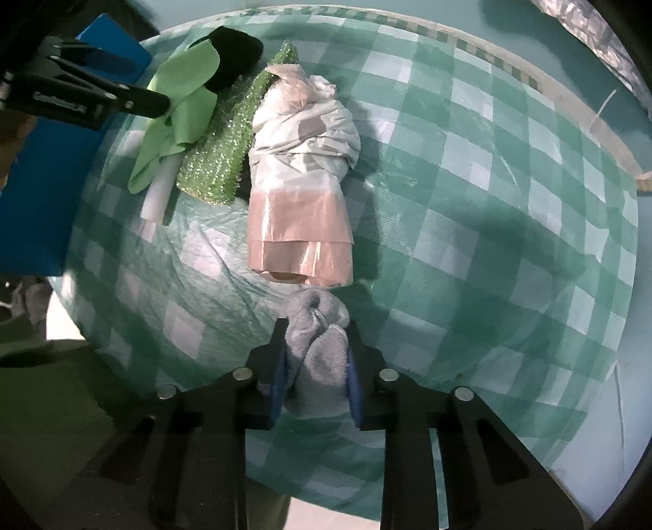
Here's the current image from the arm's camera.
Tell me the distance from the viewpoint to the grey sock. In centimeters, please.
=> 9.5
Point to a green sheet.
=> x=179, y=110
Locate a white tube and estimate the distance from the camera (centimeters).
=> x=157, y=196, 15.4 centimetres
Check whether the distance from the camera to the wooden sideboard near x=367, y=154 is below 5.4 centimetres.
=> Can't see any wooden sideboard
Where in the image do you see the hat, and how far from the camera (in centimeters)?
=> No hat in this image
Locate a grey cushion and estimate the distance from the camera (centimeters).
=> Not in the image
